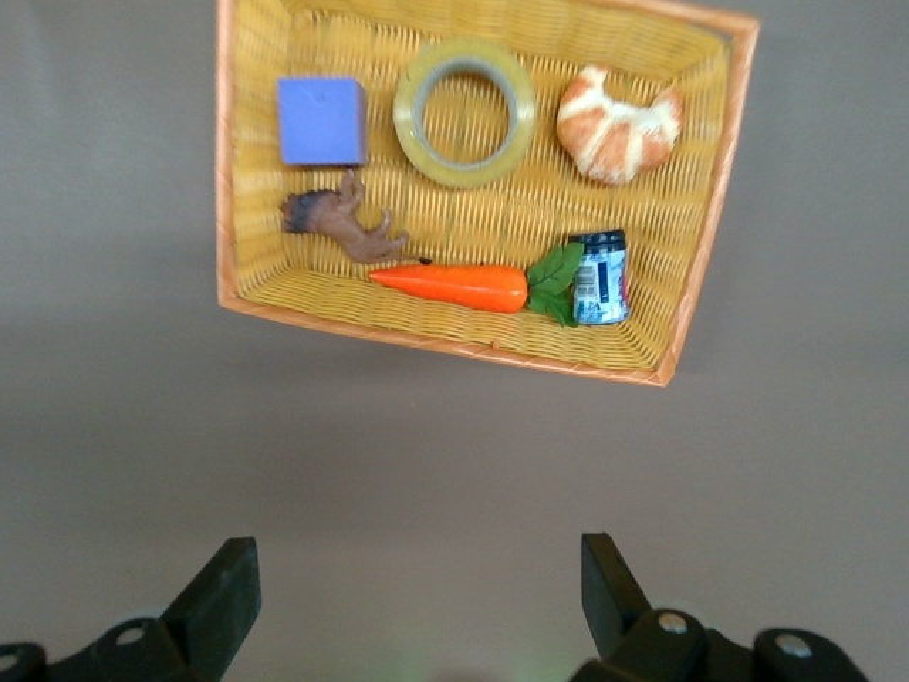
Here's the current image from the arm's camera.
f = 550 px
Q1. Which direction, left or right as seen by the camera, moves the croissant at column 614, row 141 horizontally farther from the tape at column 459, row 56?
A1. right

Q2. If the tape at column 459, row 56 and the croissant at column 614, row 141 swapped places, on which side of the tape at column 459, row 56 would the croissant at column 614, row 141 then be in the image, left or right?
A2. left

